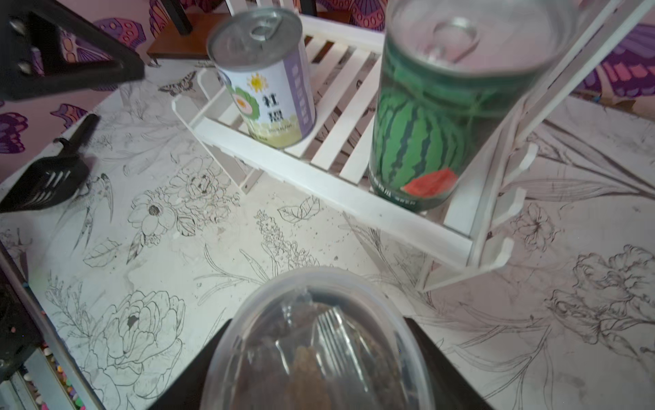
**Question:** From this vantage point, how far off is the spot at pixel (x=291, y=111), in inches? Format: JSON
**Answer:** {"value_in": 7.9}

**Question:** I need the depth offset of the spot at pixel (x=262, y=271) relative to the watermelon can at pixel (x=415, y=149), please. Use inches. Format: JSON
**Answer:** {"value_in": 7.4}

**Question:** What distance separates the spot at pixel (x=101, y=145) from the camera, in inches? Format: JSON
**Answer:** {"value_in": 18.1}

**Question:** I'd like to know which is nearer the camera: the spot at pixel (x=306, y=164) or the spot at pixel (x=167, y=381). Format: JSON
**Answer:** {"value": "spot at pixel (x=306, y=164)"}

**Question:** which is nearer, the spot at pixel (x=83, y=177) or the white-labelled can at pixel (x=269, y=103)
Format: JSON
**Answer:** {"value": "white-labelled can at pixel (x=269, y=103)"}

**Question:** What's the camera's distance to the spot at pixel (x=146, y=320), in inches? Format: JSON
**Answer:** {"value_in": 12.2}

